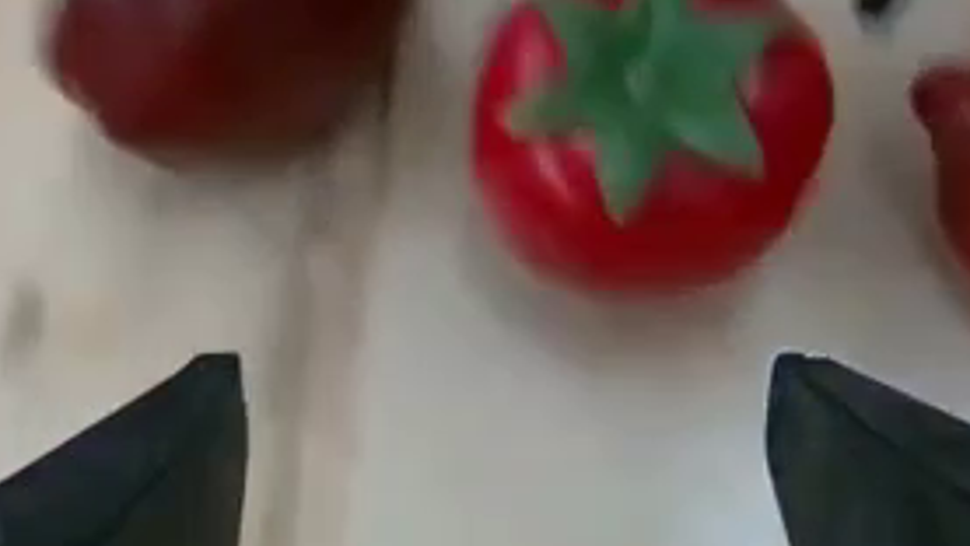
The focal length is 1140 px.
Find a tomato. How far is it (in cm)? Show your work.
Position in the image: (653, 120)
Endpoints: (474, 115), (831, 115)
Span in the image = 831 - 474 = 357 px
Actual span: about 6.4 cm
Distance = focal length * actual span / span in the image = 1140 * 6.4 / 357 = 20.4 cm
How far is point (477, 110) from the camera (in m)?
0.22
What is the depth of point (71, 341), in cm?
26.6
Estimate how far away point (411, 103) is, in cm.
27.6
